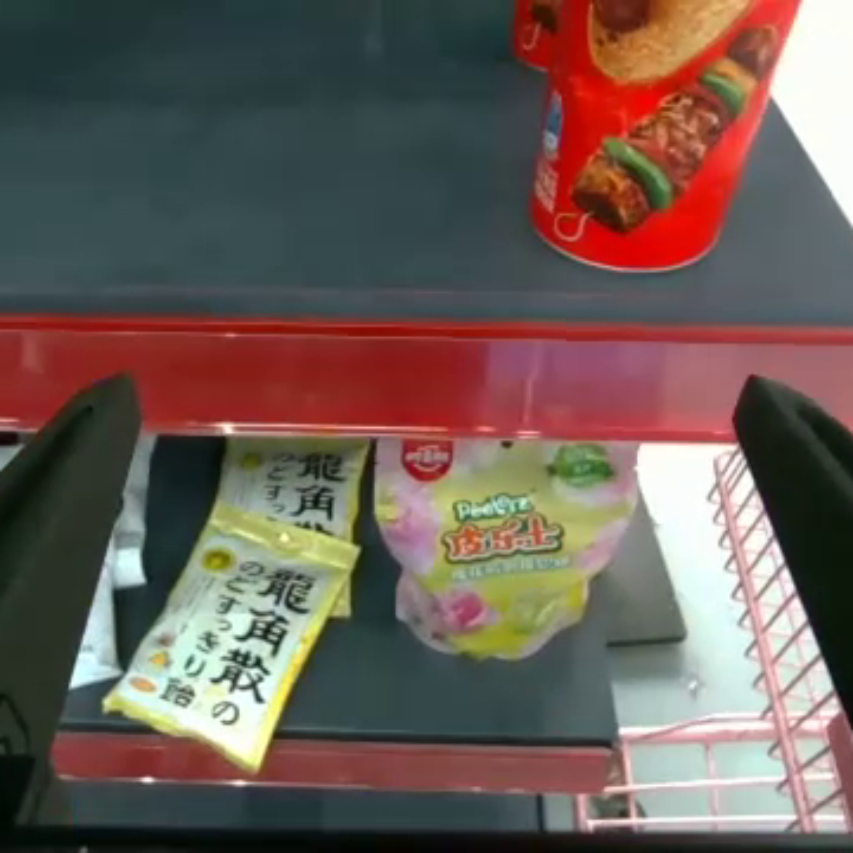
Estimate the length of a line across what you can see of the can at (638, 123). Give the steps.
True size ~ 6.0 cm
Edge pixels: (545, 108), (750, 142)
Size in pixels = sqrt((750 - 545)**2 + (142 - 108)**2) = 208 px
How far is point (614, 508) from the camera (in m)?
0.499
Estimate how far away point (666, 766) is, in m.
1.025
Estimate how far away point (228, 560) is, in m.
0.631
